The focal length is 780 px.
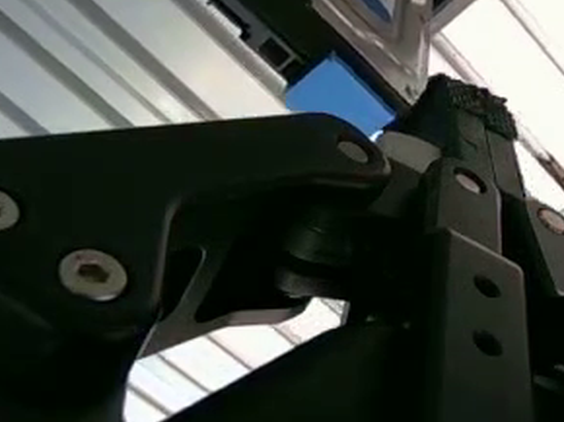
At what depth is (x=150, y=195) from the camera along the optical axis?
89 millimetres

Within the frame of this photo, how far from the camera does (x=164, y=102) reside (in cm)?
41.9

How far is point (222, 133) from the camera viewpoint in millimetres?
104

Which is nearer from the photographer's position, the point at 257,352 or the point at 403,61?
the point at 403,61

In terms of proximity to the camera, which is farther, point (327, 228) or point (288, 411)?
point (327, 228)

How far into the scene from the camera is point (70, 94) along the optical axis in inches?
16.77

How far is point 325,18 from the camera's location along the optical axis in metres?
0.209

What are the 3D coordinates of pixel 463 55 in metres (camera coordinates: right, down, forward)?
(0.089, -0.077, 0.369)

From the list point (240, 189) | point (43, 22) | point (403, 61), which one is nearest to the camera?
point (240, 189)

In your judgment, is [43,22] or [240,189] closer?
[240,189]

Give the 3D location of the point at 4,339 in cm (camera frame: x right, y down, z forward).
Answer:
(-2.4, 1.1, 7.3)

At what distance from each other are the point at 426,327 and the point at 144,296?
2.9cm

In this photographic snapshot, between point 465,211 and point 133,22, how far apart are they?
0.316 m

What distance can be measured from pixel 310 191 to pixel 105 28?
321mm

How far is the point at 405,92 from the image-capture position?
8.66 inches

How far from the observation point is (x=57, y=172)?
8.7cm

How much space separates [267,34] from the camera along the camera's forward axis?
0.215m

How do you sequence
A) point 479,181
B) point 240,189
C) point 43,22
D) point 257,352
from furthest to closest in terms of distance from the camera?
point 257,352
point 43,22
point 479,181
point 240,189

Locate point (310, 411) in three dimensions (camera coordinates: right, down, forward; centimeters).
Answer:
(0.3, 1.9, 7.6)

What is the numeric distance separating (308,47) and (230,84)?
7.63 inches

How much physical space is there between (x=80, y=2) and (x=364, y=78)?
0.225m

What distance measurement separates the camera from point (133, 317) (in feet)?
0.244
